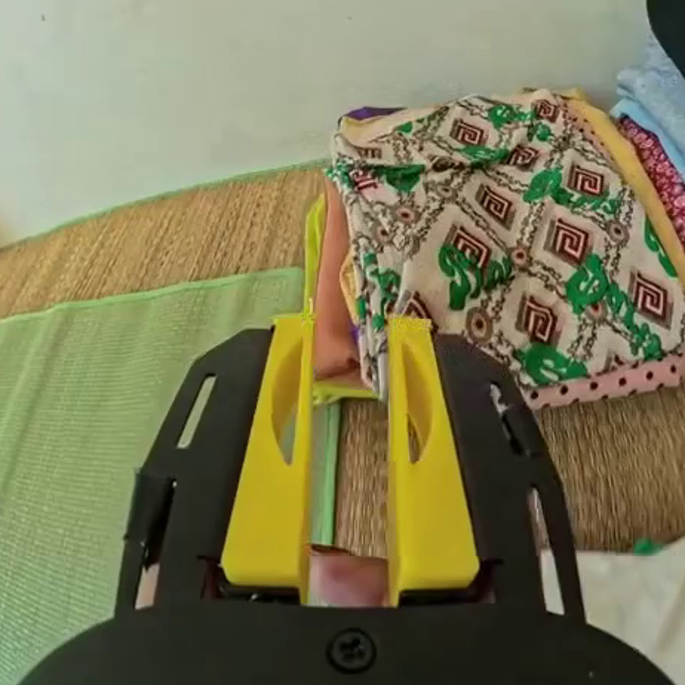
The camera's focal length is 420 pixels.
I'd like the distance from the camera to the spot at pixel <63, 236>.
0.778 m
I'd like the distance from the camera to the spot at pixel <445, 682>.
0.042 m
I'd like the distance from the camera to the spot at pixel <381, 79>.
0.527 m
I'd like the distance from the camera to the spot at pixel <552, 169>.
0.373 m
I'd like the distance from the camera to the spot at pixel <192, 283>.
0.573 m
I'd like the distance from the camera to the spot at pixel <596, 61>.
0.447 m
